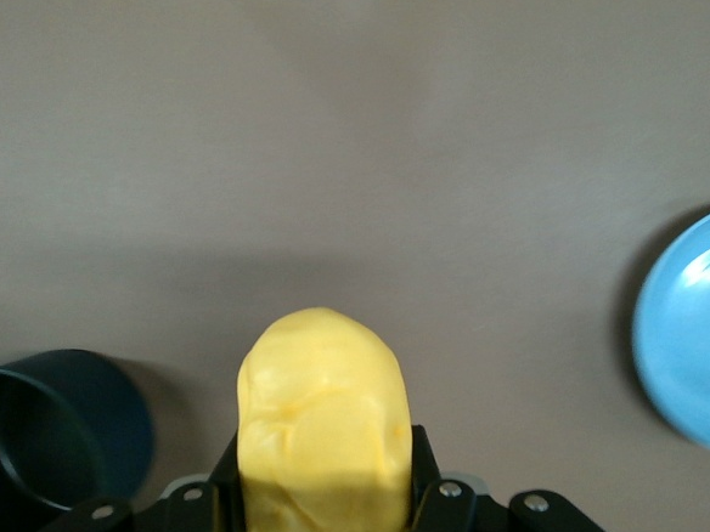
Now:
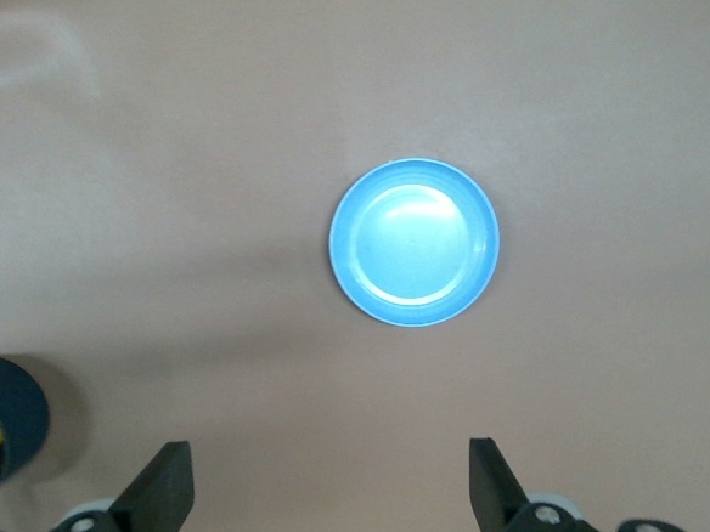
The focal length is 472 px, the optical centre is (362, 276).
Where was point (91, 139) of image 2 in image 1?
[303, 84]
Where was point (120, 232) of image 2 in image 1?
[311, 223]
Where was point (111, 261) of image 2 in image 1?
[286, 262]
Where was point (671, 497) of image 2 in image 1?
out of view
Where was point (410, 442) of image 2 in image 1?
out of view
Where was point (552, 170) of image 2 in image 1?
out of view
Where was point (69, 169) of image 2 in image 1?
[262, 121]
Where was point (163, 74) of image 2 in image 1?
[429, 10]
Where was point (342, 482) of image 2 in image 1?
out of view
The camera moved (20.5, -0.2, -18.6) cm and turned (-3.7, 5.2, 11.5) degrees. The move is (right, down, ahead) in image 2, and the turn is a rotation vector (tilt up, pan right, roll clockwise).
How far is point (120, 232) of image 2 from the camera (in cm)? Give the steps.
Match in image 1: (311, 223)
Lens distortion: small
Without the rotation = (311, 223) rotated by (3.7, -5.2, -11.5) degrees = (254, 207)
Shift in x = 254 − 120 = 134 px
Pixels from centre = 254 − 362 = -108 px
Depth = (focal length × move right − pixels from centre × move ahead) ÷ shift = (472 × 20.5 − (-108) × (-18.6)) ÷ 134 = (9676 − 2008.8) ÷ 134 = 7667.2 ÷ 134 = 57.2 cm
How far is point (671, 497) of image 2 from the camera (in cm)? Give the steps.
Match in image 1: out of view, so can't triangulate
Estimated depth ≈ 62.4 cm
